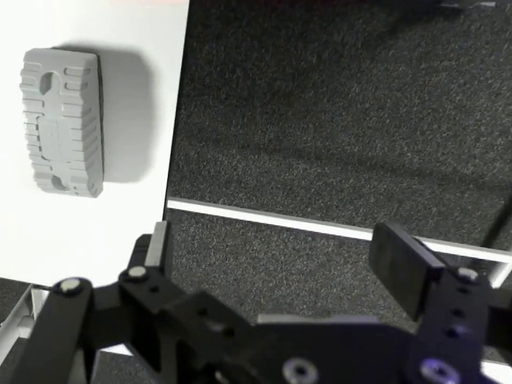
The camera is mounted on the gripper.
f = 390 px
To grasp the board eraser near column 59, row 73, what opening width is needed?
Just about 62 millimeters.

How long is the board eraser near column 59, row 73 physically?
About 126 millimeters.

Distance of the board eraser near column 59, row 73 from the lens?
Its depth is about 305 millimeters.

